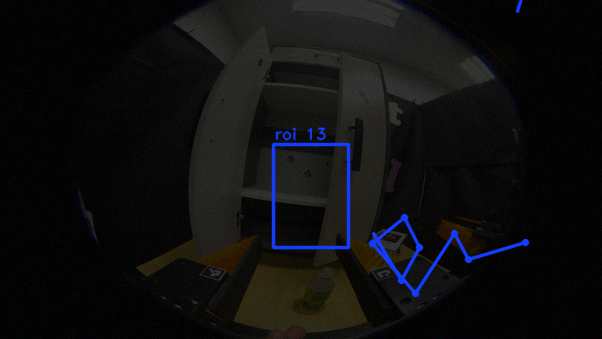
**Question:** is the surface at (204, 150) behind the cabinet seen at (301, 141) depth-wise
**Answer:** nope

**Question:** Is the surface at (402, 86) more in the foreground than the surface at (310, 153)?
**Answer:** nope

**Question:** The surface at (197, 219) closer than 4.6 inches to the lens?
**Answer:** nope

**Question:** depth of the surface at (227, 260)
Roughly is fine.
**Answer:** 3 inches

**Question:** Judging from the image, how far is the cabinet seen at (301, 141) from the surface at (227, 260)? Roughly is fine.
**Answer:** 27 inches

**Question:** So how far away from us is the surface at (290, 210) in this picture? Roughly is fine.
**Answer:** 29 inches

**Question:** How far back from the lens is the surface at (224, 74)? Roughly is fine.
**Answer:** 7 inches

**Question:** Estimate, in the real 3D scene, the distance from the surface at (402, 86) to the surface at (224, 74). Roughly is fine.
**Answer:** 66 inches

